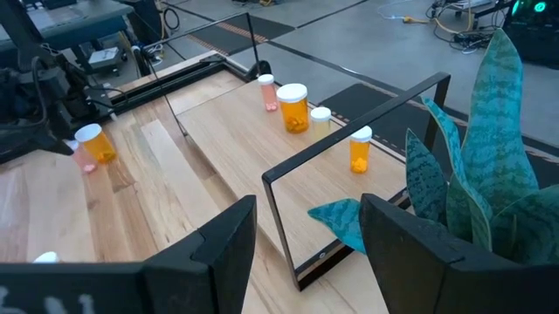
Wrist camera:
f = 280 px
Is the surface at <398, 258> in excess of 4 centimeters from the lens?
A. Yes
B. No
A

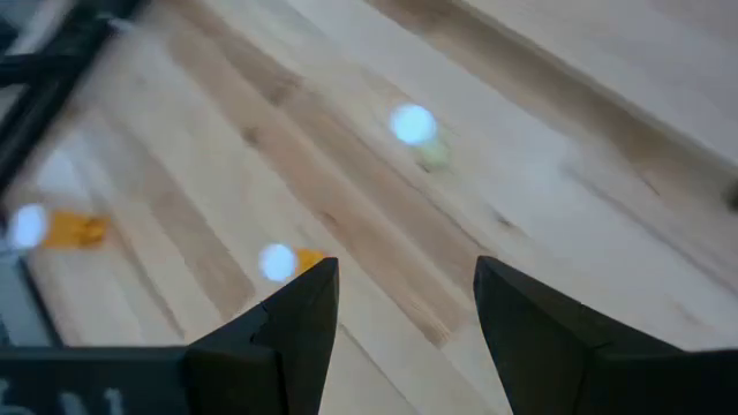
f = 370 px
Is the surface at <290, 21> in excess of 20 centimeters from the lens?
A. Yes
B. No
A

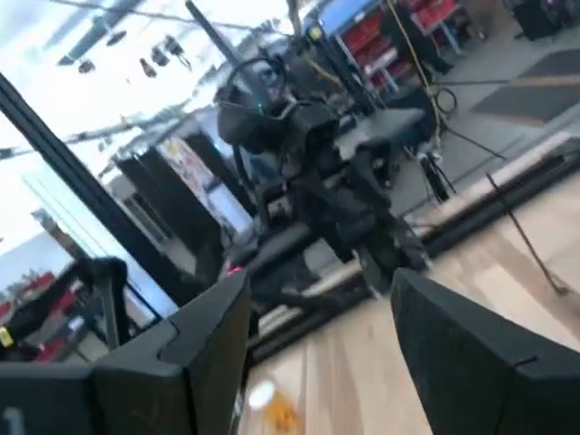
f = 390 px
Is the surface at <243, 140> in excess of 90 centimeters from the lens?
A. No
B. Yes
A

